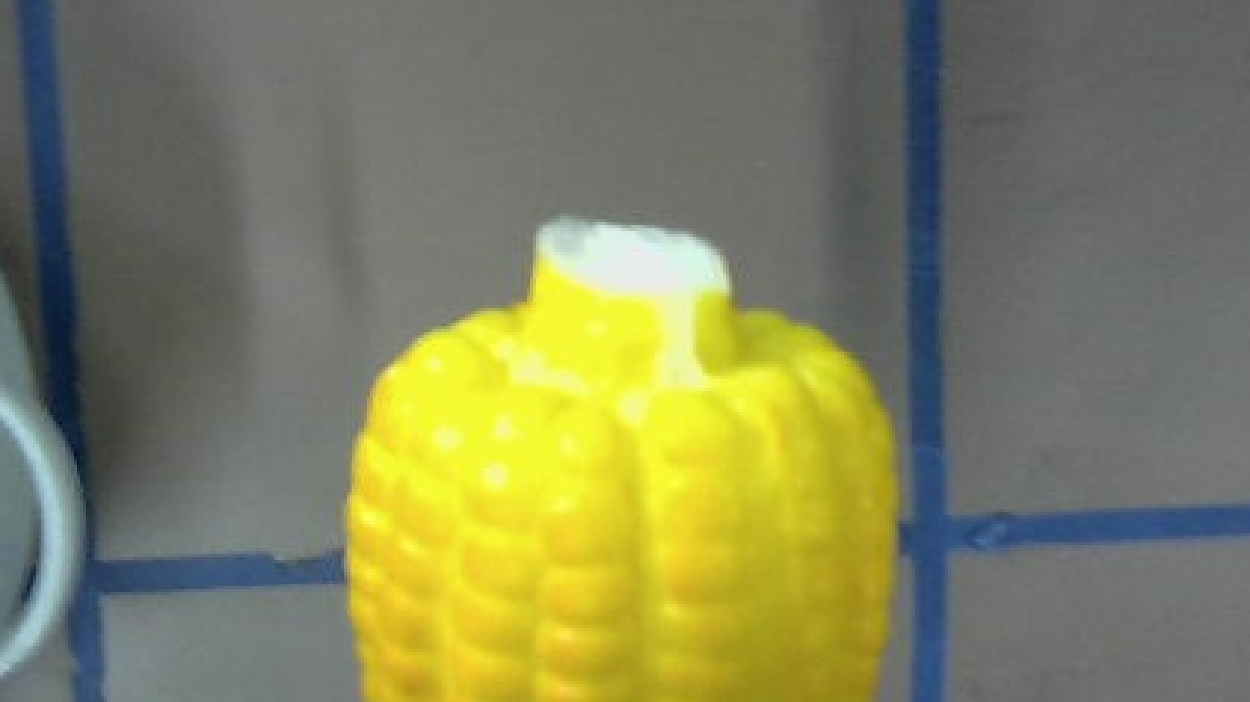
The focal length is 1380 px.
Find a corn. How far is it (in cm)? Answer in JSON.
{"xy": [623, 507], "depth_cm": 10.9}
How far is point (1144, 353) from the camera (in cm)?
39.7
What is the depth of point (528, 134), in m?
0.379
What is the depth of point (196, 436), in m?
0.386
